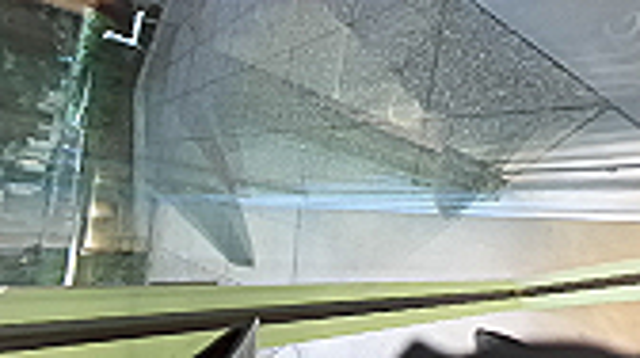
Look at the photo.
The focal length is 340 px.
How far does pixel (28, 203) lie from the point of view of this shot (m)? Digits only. 0.238
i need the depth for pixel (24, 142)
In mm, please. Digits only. 242
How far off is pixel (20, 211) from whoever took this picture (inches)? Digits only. 9.2
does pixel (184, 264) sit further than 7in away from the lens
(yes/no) yes
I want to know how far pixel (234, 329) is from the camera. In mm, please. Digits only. 139
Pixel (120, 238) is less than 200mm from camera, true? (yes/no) no
